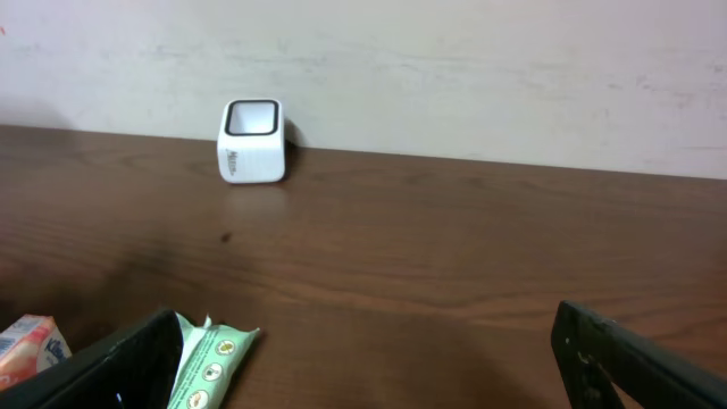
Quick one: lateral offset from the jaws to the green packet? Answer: About 10.0 centimeters to the left.
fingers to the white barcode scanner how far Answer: Roughly 43.4 centimeters.
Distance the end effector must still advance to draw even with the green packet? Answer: 11.7 centimeters in the pointing direction.
